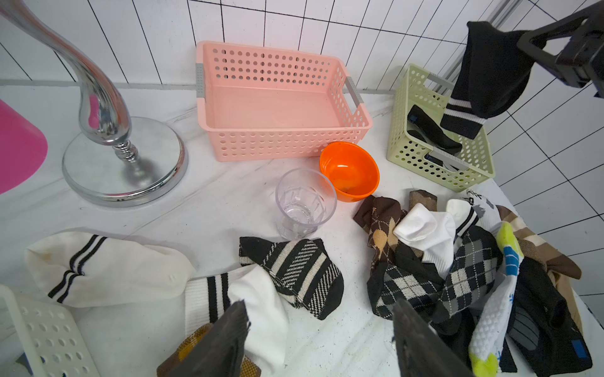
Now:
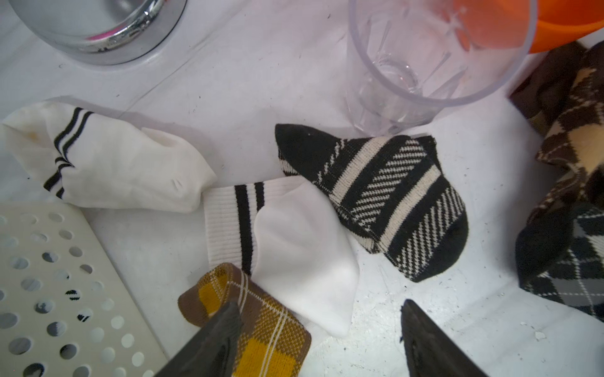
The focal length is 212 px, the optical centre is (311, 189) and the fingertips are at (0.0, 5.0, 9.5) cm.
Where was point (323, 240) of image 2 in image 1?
[266, 302]
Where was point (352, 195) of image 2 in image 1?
[281, 271]
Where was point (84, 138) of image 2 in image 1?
[99, 254]
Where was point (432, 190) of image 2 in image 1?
[323, 265]
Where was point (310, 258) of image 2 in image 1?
[259, 315]
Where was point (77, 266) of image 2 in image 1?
[73, 352]
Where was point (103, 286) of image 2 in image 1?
[87, 370]
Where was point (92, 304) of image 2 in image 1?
out of view
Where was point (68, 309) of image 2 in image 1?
out of view
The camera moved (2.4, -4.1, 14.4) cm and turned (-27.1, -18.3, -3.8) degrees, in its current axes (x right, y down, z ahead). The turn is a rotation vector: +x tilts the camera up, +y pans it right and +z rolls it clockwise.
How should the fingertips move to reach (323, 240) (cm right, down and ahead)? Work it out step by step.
In image 1: (266, 302)
Lens distortion: small, but non-square pixels can throw off triangulation
Depth by eye: about 14.5 cm
Right of the camera: about 0.8 cm
Down from the camera: about 3.3 cm
From the fingertips = (right, down, depth) - fingertips = (0.8, 3.3, 14.5) - (0.0, 5.0, 9.5) = (0.8, -1.7, 5.0) cm
If I closed now, would that point be between the fingertips? no
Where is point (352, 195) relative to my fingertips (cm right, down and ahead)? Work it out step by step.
In image 1: (281, 271)
Lens distortion: small, but non-square pixels can throw off triangulation
Depth by eye: about 14.4 cm
Right of the camera = (x - centre x) * depth / focal length = (352 - 311) * 14.4 / 212 = 2.8 cm
Down from the camera = (y - centre y) * depth / focal length = (195 - 189) * 14.4 / 212 = 0.4 cm
From the fingertips = (right, down, depth) - fingertips = (2.8, 0.4, 14.4) - (0.0, 5.0, 9.5) = (2.8, -4.6, 4.9) cm
If I closed now, would that point be between the fingertips? no
